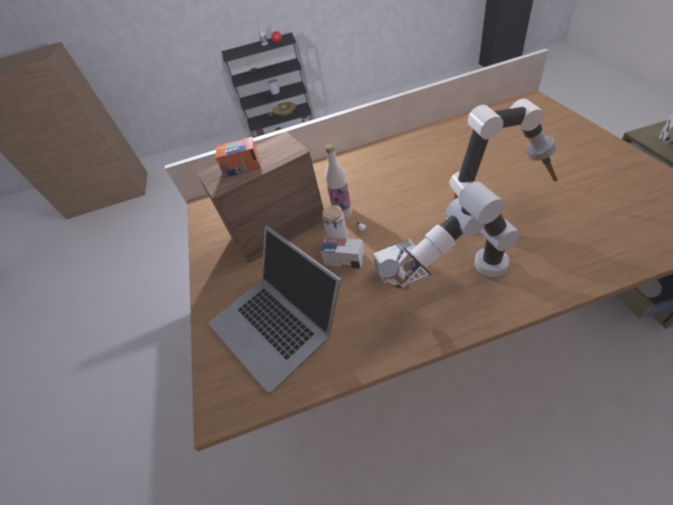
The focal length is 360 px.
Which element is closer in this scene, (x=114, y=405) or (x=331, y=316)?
(x=331, y=316)

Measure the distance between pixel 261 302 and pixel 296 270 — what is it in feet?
0.64

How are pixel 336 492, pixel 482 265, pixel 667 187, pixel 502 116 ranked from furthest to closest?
1. pixel 336 492
2. pixel 667 187
3. pixel 482 265
4. pixel 502 116

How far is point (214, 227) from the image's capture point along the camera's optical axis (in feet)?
4.93

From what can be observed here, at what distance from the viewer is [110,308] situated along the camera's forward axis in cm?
230.6

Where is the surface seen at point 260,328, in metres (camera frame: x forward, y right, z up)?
(1.127, -0.236, -0.236)

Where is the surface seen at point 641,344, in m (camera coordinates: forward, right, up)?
(1.644, 1.377, -0.416)

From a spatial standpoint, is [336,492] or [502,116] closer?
[502,116]

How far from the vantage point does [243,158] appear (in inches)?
44.51

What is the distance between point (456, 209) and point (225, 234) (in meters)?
0.91

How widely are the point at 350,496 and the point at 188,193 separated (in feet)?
4.73

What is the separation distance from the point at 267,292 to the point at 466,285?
2.092 feet

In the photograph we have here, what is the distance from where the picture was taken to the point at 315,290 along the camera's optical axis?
105.2 centimetres

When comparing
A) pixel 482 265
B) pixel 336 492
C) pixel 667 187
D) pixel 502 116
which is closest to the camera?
pixel 502 116

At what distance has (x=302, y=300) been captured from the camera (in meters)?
1.11

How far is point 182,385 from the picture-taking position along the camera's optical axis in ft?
6.15

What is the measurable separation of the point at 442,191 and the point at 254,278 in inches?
31.15

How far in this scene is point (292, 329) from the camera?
110.7 cm

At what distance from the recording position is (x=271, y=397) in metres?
0.99

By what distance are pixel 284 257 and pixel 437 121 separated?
1.11 m

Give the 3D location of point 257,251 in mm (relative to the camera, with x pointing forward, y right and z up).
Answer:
(1319, -288, 5)

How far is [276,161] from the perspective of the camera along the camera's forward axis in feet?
3.88
